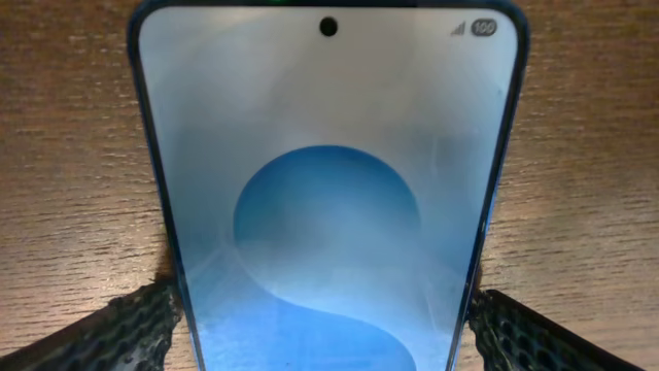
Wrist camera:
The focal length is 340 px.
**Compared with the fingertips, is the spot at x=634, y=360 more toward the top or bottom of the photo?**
Bottom.

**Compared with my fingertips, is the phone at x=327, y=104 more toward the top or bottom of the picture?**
Top.

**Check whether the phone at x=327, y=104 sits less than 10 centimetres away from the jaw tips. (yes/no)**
Yes.

